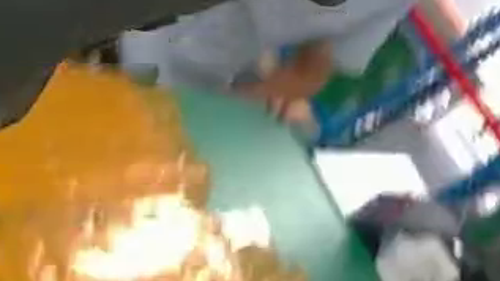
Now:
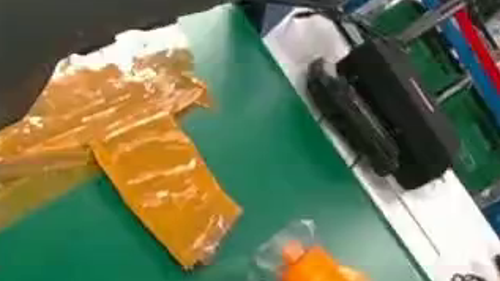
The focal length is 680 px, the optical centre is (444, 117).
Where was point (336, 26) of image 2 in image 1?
[448, 252]
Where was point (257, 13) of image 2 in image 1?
[372, 239]
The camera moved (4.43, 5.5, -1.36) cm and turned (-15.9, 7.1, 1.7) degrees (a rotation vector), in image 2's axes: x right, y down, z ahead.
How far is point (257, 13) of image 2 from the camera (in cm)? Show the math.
In image 1: (372, 239)
Lens distortion: small
Corrected for the turn = (372, 239) rotated by (15.9, -7.1, -1.7) degrees = (287, 52)
Disparity in y = 52 - 13 = 39 px
Pixels from centre = 52 - 117 = -65 px
Depth = (focal length · move down - pixels from centre · move ahead) / disparity = (680 · 5.5 - (-65) · (-1.36)) / 39 = (3740 - 88.4) / 39 = 3651.6 / 39 = 93.6 cm
